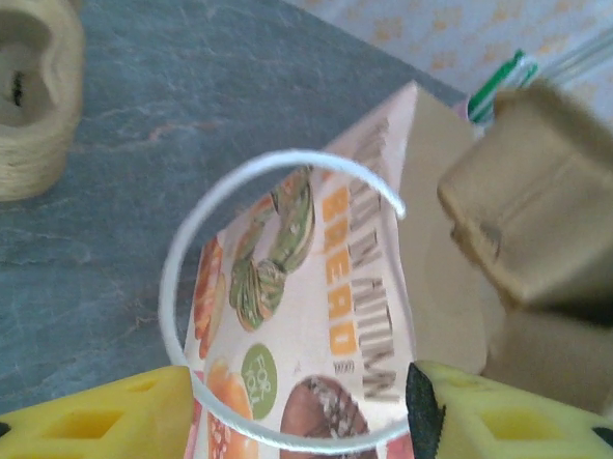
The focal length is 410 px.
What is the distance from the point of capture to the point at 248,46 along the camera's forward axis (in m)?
0.517

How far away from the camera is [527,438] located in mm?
71

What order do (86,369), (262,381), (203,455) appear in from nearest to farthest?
(262,381)
(203,455)
(86,369)

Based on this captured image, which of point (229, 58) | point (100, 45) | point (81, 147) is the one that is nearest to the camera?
point (81, 147)

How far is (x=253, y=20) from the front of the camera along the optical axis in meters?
0.537

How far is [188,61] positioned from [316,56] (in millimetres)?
213

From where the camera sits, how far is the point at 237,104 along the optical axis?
47.6cm

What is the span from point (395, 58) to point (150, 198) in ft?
1.743

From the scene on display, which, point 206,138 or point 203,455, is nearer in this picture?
point 203,455

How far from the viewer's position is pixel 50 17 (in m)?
0.226

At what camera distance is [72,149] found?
1.146ft

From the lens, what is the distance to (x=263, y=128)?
488 millimetres

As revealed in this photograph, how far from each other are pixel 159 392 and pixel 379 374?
9.4 cm

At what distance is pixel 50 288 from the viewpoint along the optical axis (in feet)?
1.008

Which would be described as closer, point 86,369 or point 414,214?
point 414,214

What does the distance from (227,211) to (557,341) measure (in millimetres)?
343

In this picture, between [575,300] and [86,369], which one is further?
[86,369]

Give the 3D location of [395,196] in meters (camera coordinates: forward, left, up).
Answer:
(0.158, -0.034, 0.013)

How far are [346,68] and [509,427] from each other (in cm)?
62.0

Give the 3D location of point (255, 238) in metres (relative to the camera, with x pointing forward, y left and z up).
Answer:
(0.275, 0.034, -0.006)

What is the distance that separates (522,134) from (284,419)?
6.27 inches

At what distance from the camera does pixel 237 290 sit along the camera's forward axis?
0.275 meters

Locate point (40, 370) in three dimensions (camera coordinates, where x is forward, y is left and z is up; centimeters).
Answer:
(28.8, 19.4, -10.3)
